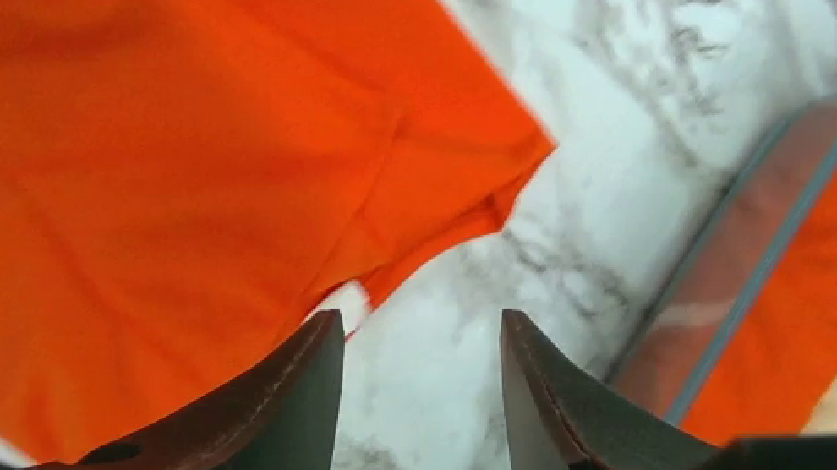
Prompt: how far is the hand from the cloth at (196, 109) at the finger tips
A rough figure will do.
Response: ~6 inches

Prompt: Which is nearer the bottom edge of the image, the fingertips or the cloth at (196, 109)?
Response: the fingertips

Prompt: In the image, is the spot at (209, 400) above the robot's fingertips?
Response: no

